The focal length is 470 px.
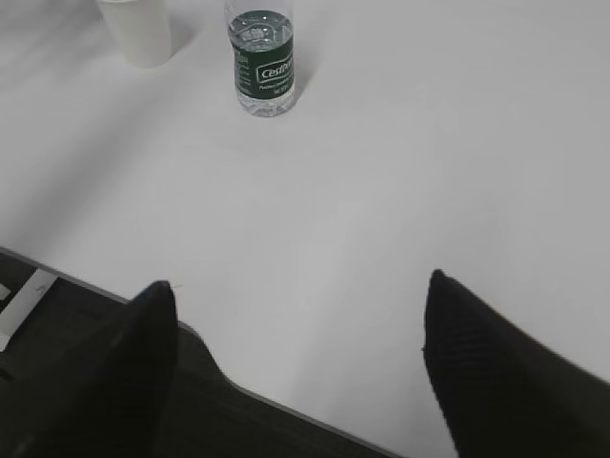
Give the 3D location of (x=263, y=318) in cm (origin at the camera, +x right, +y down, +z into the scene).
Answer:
(-3.2, 7.8, 34.4)

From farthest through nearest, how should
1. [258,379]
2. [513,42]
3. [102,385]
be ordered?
[513,42]
[258,379]
[102,385]

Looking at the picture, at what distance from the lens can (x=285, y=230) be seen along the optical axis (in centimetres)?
38.8

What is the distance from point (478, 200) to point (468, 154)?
0.054 meters

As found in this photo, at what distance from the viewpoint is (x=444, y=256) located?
0.372 metres

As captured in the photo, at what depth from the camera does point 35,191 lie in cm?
41.4

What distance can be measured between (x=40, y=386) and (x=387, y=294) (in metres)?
0.300

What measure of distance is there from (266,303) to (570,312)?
0.731 ft

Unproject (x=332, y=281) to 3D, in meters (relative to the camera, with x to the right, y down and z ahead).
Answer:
(0.019, 0.054, 0.361)

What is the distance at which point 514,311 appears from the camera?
13.58 inches

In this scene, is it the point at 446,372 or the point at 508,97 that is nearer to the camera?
the point at 446,372

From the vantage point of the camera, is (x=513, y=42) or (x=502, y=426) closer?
(x=502, y=426)

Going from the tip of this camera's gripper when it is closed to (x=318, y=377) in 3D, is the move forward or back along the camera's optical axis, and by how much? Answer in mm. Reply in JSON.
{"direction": "forward", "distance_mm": 198}

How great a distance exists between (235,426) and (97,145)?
2.598 ft

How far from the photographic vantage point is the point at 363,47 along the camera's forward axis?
0.528m

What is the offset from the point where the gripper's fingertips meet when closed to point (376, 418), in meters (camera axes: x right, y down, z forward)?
(0.046, 0.108, 0.183)

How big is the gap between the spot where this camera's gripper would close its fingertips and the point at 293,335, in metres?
0.225

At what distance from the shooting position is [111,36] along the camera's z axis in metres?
0.542

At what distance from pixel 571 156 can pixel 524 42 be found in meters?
0.170

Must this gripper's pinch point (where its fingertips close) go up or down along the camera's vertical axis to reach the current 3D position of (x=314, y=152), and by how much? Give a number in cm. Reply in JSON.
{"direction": "up", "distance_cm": 8.1}

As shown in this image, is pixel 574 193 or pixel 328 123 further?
pixel 328 123

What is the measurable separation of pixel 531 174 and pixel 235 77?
0.284 meters

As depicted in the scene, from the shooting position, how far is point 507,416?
0.261 ft

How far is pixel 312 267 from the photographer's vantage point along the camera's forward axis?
36.8 centimetres

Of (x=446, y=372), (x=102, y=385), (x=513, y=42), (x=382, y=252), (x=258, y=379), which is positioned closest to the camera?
(x=102, y=385)

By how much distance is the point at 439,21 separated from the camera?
0.553 metres

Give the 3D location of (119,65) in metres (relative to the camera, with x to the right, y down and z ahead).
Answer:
(-0.204, -0.159, 0.513)
